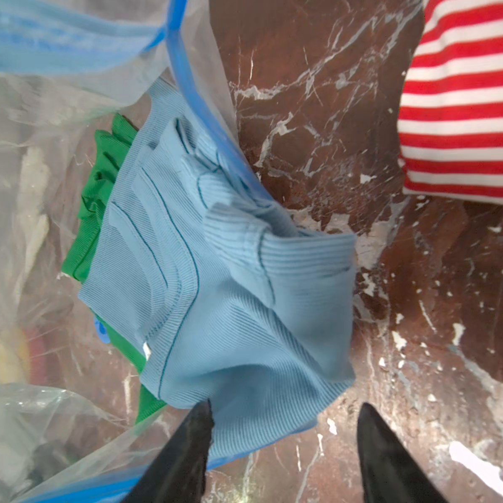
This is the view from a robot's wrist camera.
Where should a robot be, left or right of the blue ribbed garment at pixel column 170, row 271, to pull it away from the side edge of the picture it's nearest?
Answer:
Right
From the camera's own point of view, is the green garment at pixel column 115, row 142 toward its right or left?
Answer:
Left
